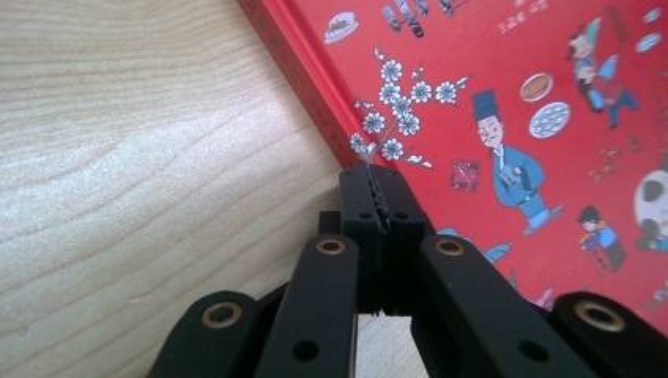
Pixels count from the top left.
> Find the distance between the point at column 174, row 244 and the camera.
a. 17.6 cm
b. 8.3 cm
b.
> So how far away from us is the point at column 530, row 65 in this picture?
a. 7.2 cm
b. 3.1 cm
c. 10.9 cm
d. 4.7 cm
c.
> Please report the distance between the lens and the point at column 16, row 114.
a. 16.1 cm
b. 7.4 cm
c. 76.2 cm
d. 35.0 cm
b.
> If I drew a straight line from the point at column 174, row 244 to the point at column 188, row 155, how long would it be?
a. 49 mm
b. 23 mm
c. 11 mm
b.
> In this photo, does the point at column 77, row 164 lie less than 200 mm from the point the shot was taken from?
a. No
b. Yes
b.
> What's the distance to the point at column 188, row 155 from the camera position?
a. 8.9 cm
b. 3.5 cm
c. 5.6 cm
a.
